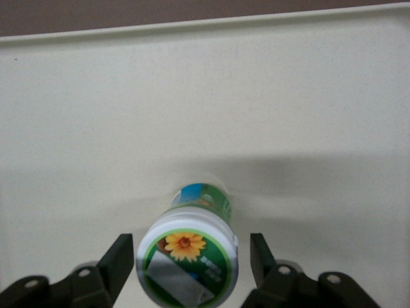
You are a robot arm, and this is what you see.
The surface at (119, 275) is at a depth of 12.1 centimeters.
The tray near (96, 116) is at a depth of 20.6 centimeters.
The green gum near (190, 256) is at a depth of 12.3 centimeters.
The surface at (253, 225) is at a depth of 21.1 centimeters.
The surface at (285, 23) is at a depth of 18.9 centimeters.
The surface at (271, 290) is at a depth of 8.6 centimeters.
